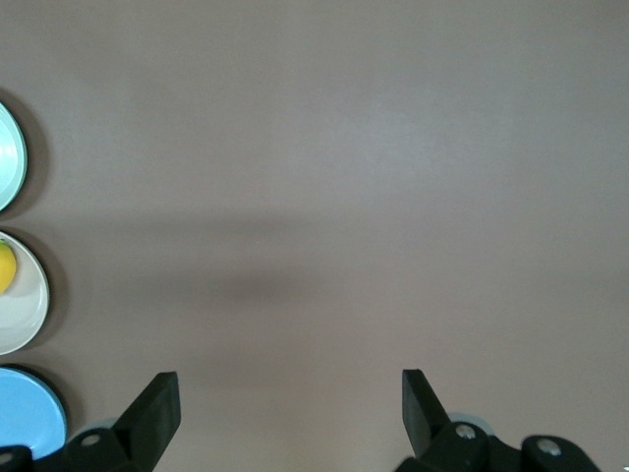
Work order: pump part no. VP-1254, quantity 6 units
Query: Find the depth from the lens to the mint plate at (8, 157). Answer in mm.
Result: 537 mm.
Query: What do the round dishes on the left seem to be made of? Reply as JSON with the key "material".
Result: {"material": "plastic"}
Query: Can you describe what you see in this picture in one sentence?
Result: Three round dishes, one holding a yellow item, are partly visible along the left edge of a plain grey-beige surface, with my two black gripper fingers at the bottom.
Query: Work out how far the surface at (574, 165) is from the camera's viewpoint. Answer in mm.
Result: 520 mm.
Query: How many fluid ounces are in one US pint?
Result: 16 fluid ounces
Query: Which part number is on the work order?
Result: The part number on the work order is VP-1254.
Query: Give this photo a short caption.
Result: Colourful dishes beside a robot gripper
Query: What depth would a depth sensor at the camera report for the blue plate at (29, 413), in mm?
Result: 601 mm.
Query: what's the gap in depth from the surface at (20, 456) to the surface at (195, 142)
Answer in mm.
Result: 434 mm.
